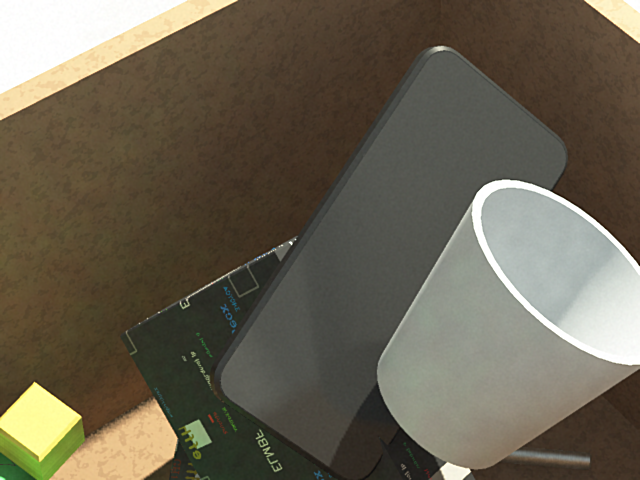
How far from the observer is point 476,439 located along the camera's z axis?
0.548m

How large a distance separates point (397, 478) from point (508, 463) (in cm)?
16.0

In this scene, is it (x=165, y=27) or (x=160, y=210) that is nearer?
(x=165, y=27)

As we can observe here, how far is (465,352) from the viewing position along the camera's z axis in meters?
0.529

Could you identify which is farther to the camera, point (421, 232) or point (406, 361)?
point (421, 232)

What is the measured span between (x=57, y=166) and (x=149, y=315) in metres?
0.123

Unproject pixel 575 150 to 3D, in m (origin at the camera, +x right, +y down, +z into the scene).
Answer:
(0.109, -0.038, 0.685)

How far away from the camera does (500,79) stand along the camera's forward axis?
0.707m

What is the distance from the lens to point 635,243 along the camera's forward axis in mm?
682

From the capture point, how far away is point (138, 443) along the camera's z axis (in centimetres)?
75.6

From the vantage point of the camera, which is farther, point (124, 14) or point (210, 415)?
point (124, 14)

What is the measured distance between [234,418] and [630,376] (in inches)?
8.11

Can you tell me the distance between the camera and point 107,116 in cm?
62.6

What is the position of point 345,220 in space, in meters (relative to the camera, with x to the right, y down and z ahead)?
(0.009, -0.007, 0.584)

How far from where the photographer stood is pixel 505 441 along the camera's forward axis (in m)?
0.550

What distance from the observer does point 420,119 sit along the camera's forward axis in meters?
0.592

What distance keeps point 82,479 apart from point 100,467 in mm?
10
